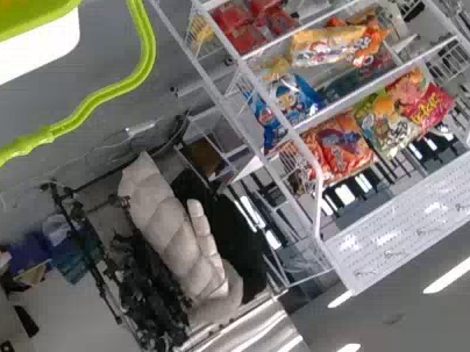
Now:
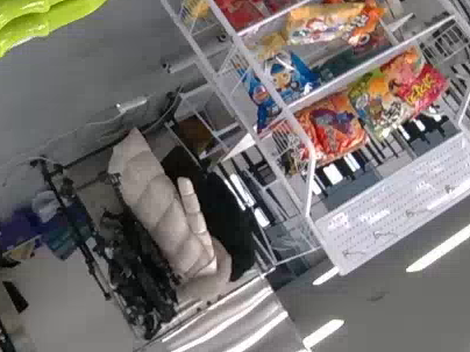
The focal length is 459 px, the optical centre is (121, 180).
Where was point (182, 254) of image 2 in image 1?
[193, 277]
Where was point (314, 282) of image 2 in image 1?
[329, 305]
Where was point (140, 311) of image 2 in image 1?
[151, 335]
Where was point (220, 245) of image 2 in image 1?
[231, 268]
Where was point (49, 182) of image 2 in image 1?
[59, 206]
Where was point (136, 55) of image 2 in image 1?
[144, 79]
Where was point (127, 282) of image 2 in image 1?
[138, 306]
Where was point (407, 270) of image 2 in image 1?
[424, 291]
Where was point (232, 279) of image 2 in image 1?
[244, 302]
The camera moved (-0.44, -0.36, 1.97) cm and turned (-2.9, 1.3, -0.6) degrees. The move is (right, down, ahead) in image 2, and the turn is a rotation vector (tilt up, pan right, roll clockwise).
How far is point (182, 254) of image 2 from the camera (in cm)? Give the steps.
Same point in image 1: (193, 277)
Lens distortion: small
Without the rotation = (193, 277) rotated by (2.9, -1.3, 0.6) degrees = (181, 253)
Disparity in x = 181 - 182 = -1 px, too small to triangulate
Depth ≈ 334.9 cm
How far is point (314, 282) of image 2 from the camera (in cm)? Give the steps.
Same point in image 1: (329, 305)
Lens distortion: small
Without the rotation = (329, 305) rotated by (2.9, -1.3, 0.6) degrees = (313, 281)
Disparity in x = 313 - 314 = -1 px, too small to triangulate
Depth ≈ 741.2 cm
